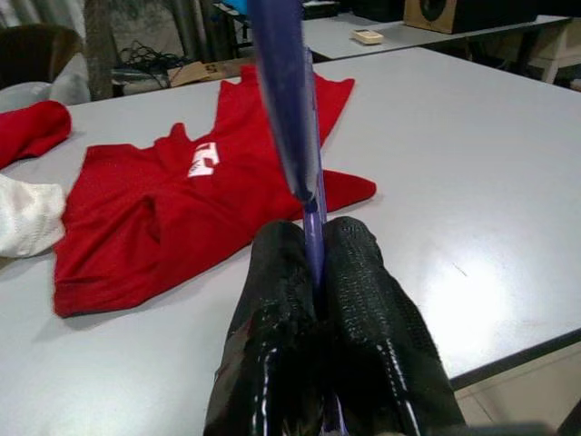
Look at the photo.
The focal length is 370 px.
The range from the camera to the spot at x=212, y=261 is 0.26 meters.
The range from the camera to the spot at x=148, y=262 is 0.27 meters.
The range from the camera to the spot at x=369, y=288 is 0.06 meters.
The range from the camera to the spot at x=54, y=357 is 0.21 meters.
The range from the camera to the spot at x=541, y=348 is 0.20 meters.
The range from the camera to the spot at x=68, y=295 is 0.24 meters.
